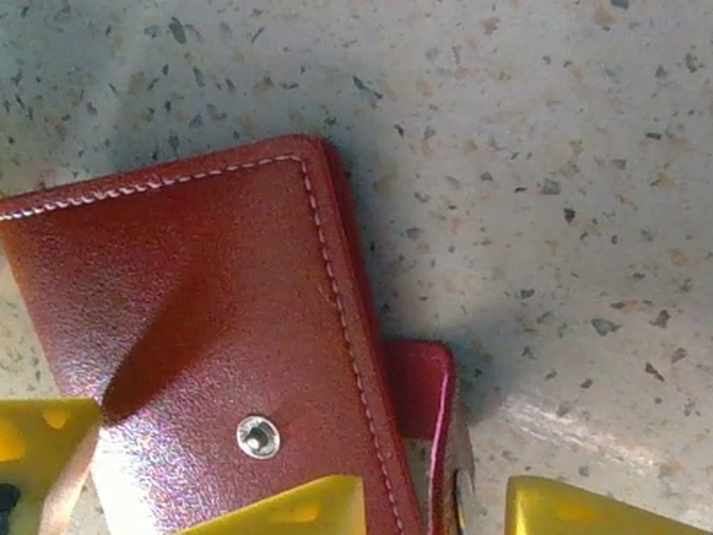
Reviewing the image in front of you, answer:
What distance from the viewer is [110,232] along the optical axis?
13.1 cm

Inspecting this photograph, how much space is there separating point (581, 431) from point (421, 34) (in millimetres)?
78

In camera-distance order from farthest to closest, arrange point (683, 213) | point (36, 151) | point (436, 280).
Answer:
point (36, 151) > point (436, 280) > point (683, 213)

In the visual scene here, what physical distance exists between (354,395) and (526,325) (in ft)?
0.111

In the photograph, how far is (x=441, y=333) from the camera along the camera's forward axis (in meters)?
0.133

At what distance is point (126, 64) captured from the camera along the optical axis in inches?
5.62

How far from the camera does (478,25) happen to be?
11.3 cm

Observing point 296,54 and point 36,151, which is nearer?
point 296,54

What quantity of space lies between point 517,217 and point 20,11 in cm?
11.1

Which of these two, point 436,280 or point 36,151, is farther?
point 36,151

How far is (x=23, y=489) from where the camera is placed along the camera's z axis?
113 millimetres

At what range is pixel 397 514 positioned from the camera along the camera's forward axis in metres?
0.129

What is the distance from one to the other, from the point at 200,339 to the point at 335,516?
2.40 inches

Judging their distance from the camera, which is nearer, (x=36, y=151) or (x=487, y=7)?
(x=487, y=7)

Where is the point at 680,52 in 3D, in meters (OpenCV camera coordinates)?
(0.050, -0.034, 0.102)

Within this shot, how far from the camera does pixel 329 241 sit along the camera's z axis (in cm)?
11.9

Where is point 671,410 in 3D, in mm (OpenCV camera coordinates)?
(56, 26, 119)

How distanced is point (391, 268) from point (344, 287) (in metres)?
0.015

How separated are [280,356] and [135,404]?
0.035 m

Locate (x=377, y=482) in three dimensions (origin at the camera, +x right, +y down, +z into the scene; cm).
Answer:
(0.4, 3.9, 12.8)

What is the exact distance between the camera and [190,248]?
0.126 meters

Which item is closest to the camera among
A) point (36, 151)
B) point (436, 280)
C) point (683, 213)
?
point (683, 213)

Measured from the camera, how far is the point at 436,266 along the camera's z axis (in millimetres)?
129
